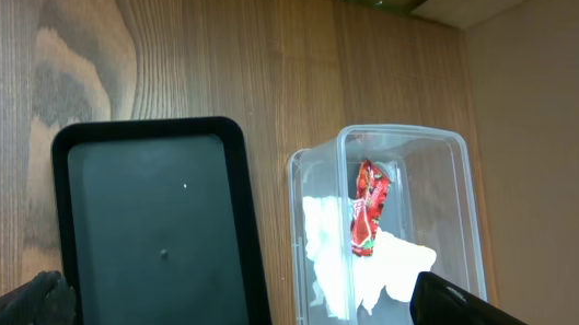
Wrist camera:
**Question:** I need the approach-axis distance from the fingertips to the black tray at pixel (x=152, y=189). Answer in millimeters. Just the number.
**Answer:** 257

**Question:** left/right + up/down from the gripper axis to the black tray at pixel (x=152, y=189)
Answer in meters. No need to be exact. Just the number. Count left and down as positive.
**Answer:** (0.10, 0.12)

